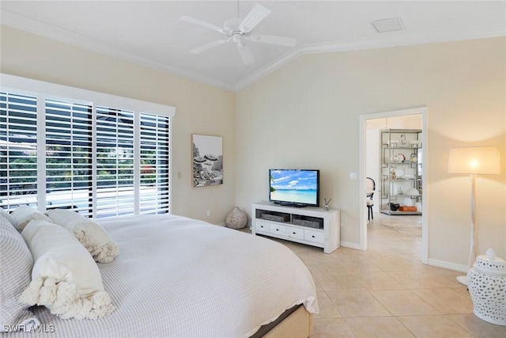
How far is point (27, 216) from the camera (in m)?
1.661
